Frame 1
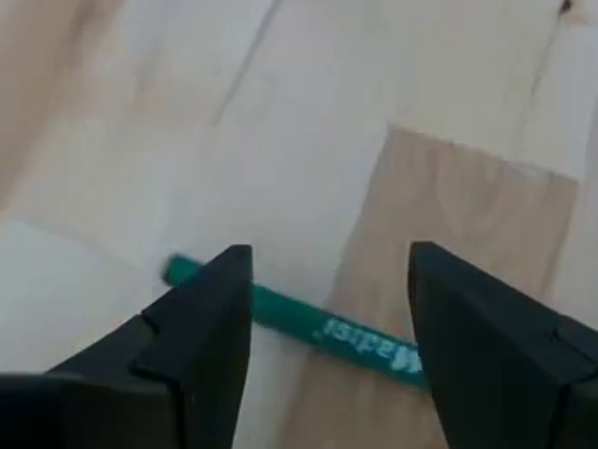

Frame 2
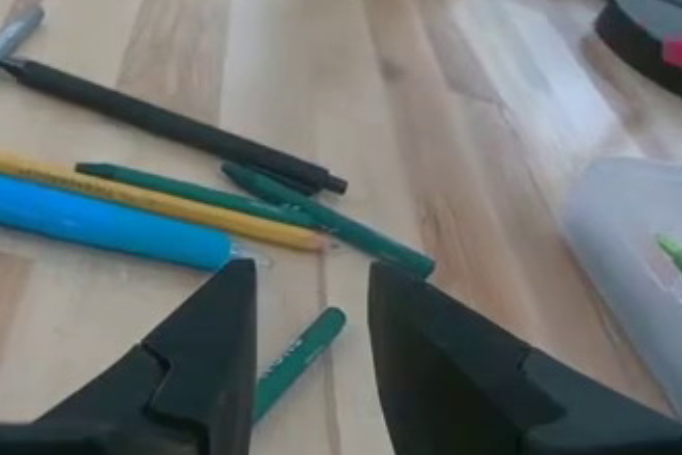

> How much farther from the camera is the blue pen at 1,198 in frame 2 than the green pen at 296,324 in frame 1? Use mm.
79 millimeters
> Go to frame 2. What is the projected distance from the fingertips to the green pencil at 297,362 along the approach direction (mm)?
71 millimeters
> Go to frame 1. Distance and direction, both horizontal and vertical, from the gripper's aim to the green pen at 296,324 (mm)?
7 millimeters to the left, 18 millimeters down
